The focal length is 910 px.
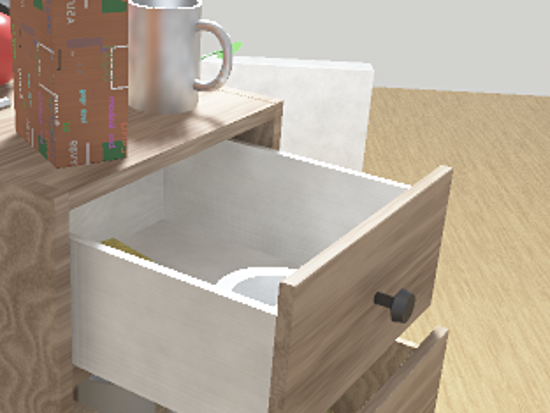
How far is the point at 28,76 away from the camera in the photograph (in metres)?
0.713

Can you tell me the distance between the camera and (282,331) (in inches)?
23.63

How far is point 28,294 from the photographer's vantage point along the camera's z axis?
27.19 inches

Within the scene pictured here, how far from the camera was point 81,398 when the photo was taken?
2.743 feet

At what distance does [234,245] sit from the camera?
37.28 inches

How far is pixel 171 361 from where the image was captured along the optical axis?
666 mm

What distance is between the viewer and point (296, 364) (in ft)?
2.029
